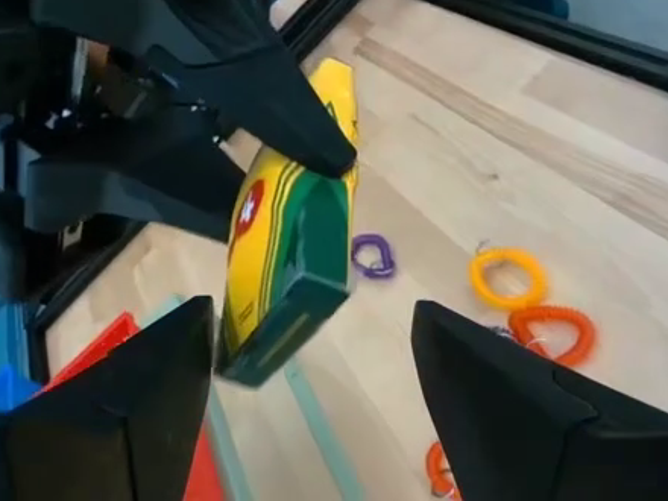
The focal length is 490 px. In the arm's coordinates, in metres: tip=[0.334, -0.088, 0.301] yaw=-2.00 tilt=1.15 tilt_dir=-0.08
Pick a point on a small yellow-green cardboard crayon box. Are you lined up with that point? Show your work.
Small yellow-green cardboard crayon box: pixel (287, 242)
Going straight down, the gripper lands at: (309, 319)
Offset right in the picture: about 0.004 m
Offset up in the picture: about 0.012 m
Picture right, in the arm's axes = (cos(yaw), sin(yaw)) = (cos(-2.00), sin(-2.00)) = (-0.416, -0.909)
Picture up, in the arm's axes = (-sin(yaw), cos(yaw)) = (0.909, -0.416)
Move = offset right * picture right + offset up * picture up = 0.004 * (-0.416, -0.909) + 0.012 * (0.909, -0.416) = (0.009, -0.009) m
Goal = tip + move = (0.334, -0.088) + (0.009, -0.009) = (0.343, -0.097) m
Distance to move = sqrt(0.009^2 + (-0.009)^2) = 0.013 m
Lined up (within 0.02 m)? 0.013 < 0.02, so yes
